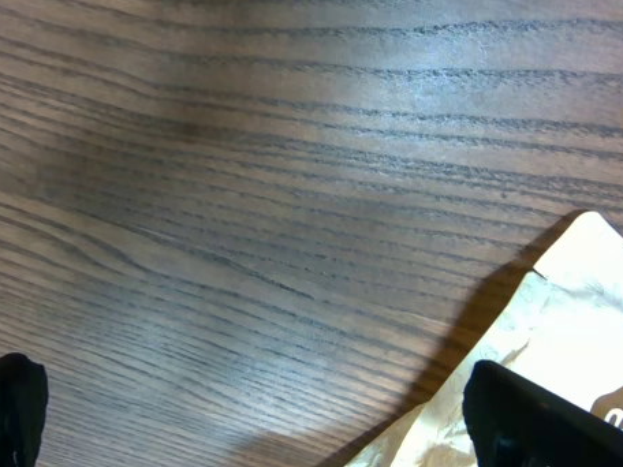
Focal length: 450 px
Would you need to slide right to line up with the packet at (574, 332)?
Yes
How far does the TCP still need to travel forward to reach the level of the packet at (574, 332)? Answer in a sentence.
The gripper's remaining advance to be level with the packet at (574, 332) is 5.3 centimetres.
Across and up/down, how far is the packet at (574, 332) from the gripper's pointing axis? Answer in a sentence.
The alignment correction needed for the packet at (574, 332) in the gripper's frame is 11.6 centimetres right and 3.1 centimetres down.
